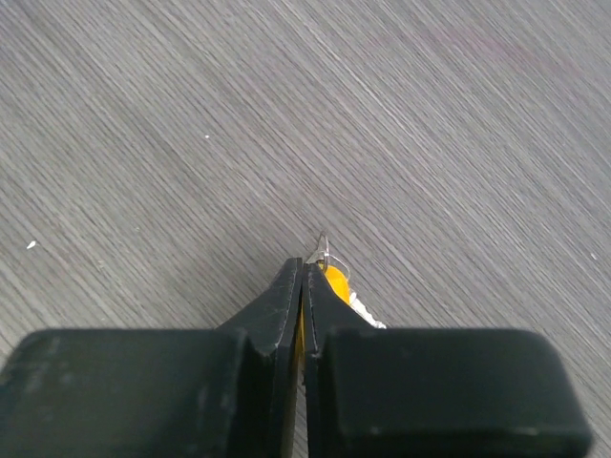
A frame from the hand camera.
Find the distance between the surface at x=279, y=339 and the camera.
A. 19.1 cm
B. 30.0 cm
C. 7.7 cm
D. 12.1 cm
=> C.
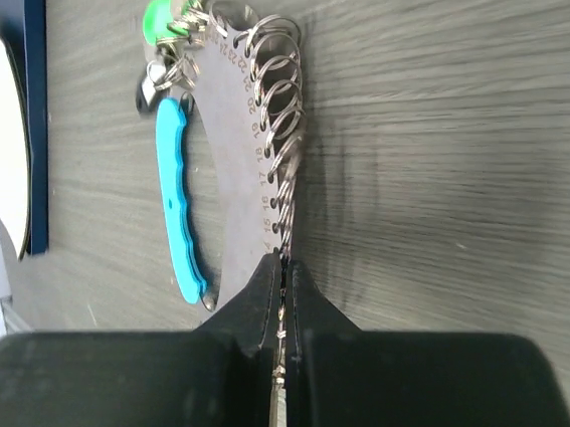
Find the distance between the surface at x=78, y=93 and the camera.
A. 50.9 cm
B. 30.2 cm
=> B.
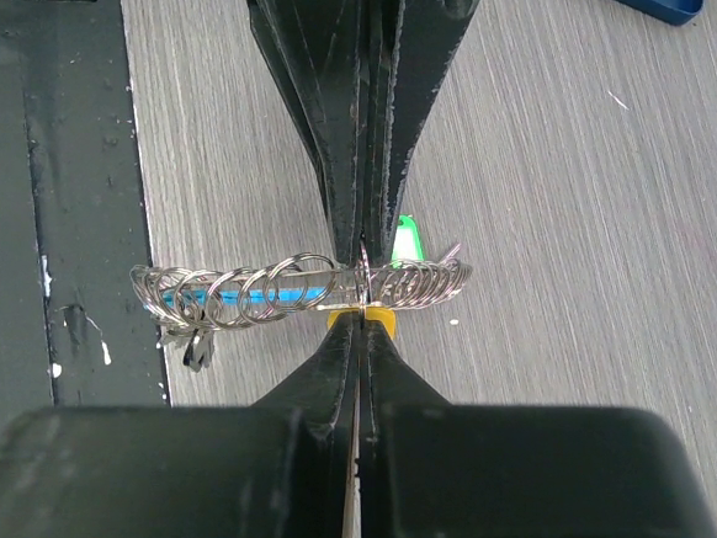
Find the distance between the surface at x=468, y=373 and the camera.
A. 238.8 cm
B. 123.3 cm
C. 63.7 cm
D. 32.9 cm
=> D.
